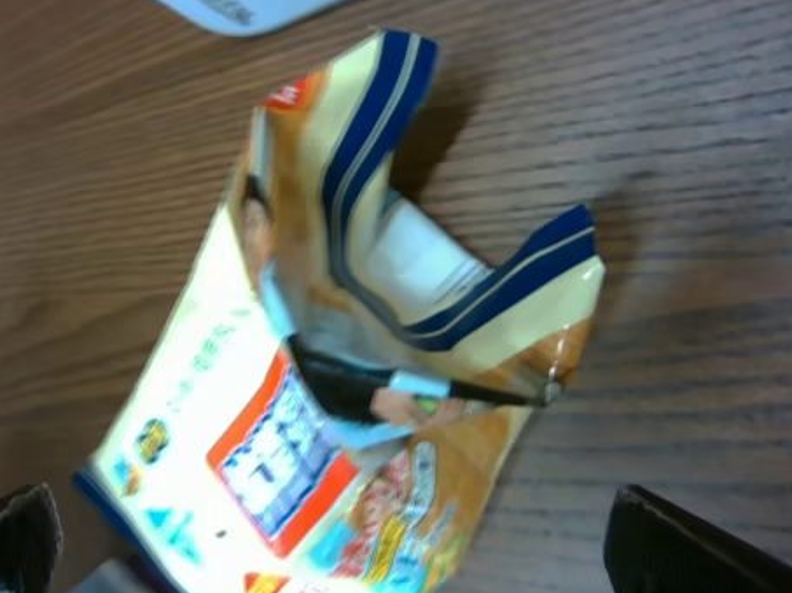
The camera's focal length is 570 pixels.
What translation of the gripper, in its own frame, lands the fingertips on the packet at <312, 368> in millimeters? Reply in plain English.
Answer:
Seen from the gripper's frame, the fingertips reach the packet at <312, 368> by moving 3 mm to the left, 14 mm up and 24 mm forward.
